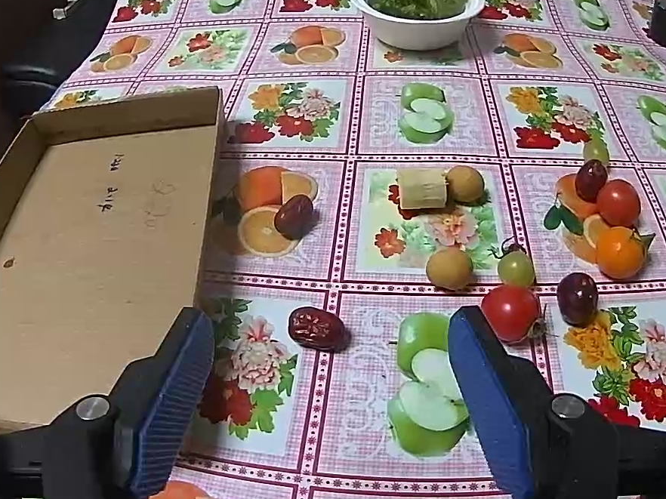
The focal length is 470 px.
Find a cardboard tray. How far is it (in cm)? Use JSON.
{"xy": [73, 266], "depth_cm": 29.9}
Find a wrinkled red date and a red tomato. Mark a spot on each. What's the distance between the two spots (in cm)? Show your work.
Wrinkled red date: at (312, 327), depth ≈ 24.5 cm
Red tomato: at (510, 306), depth ≈ 23.2 cm
Offset in the image plane ≈ 10.7 cm
Depth offset = 24.5 − 23.2 = 1.3 cm
Straight-line distance = √(offset in the image plane² + depth offset²) = √(10.7² + 1.3²) = 10.8 cm
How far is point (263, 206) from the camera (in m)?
0.338
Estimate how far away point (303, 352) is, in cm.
25.3
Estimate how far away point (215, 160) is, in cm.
32.6
